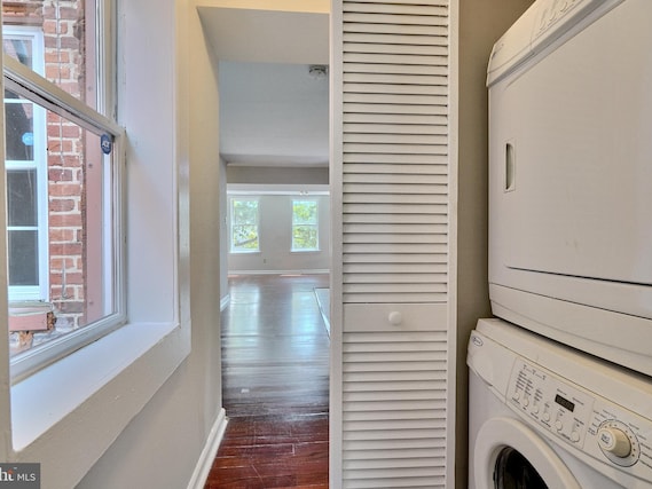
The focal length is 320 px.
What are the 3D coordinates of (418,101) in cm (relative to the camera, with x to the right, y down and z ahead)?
(32, -50, 111)

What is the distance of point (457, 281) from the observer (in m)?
1.12

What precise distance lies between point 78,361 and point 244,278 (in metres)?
7.83

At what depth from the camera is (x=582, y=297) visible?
662 mm

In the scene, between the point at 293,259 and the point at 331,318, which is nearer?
the point at 331,318

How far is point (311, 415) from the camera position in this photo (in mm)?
2041

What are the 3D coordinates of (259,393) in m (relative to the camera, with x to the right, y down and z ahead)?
(-0.47, 1.07, 2.31)

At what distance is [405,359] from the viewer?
1.14 meters

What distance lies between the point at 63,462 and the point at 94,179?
0.82 m

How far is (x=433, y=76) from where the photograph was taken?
3.64 feet

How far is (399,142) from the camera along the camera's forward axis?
1120 mm

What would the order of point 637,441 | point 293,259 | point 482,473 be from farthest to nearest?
point 293,259, point 482,473, point 637,441

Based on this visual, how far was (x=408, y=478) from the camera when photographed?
115 centimetres

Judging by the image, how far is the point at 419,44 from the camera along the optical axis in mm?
1106

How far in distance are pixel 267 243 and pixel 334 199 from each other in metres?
8.36

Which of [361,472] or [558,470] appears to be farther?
[361,472]

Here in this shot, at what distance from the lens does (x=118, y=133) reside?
3.66ft

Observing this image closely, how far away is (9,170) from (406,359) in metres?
1.23

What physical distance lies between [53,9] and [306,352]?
2833mm

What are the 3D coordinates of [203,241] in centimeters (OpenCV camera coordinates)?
(-60, -2, 158)

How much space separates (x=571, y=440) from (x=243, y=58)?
6.85 feet

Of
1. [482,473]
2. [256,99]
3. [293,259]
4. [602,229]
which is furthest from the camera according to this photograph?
[293,259]

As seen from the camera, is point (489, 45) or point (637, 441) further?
point (489, 45)
